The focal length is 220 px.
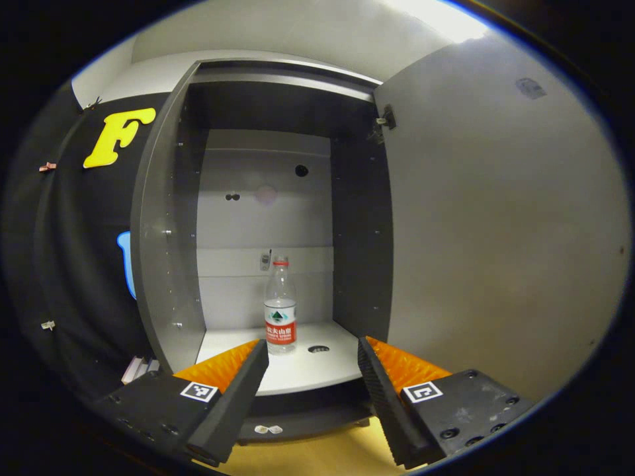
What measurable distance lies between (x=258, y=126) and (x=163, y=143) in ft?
1.124

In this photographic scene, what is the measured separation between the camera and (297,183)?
0.545 m

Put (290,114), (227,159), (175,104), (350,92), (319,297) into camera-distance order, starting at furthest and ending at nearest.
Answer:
(319,297)
(227,159)
(290,114)
(350,92)
(175,104)

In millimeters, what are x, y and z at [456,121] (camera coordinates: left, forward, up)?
(-173, 182, 165)

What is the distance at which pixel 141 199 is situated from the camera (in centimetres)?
17.4

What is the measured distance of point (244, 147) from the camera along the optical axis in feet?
1.629

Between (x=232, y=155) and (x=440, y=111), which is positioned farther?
(x=232, y=155)

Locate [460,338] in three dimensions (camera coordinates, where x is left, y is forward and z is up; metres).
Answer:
(-0.174, 0.185, -0.138)

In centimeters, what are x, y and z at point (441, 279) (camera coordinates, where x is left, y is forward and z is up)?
(-15.7, 23.0, -6.0)

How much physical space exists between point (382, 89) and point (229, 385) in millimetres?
500

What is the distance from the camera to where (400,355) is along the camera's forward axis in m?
0.108

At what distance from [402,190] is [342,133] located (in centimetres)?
30.9

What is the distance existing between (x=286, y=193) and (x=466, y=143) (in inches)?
17.33

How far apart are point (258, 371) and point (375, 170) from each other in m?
0.386

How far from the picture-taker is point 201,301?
0.454m

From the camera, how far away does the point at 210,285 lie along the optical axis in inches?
18.19

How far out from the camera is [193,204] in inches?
16.55

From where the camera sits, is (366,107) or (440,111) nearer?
(440,111)

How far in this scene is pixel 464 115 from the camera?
0.549 feet

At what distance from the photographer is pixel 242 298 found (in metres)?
0.489

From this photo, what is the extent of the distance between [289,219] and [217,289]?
0.275 meters

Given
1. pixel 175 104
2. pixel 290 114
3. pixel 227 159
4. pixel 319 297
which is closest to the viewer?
pixel 175 104

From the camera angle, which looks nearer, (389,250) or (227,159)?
(389,250)
